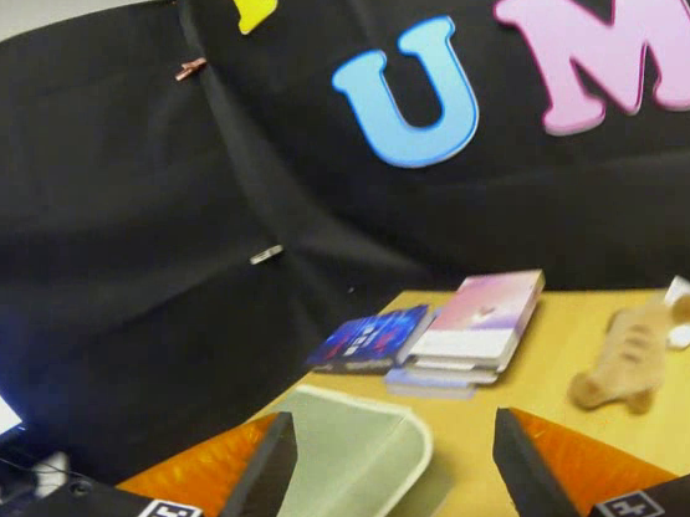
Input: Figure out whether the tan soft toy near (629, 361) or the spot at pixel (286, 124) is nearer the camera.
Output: the tan soft toy near (629, 361)
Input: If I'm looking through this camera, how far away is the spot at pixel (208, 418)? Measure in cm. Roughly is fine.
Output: approximately 109 centimetres
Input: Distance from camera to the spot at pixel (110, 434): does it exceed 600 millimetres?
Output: yes
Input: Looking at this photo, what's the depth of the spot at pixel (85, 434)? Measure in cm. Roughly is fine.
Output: approximately 86 centimetres
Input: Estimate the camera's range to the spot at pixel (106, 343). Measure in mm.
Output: approximately 962 millimetres
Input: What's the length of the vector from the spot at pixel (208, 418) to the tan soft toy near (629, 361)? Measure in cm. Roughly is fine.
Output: approximately 111 centimetres
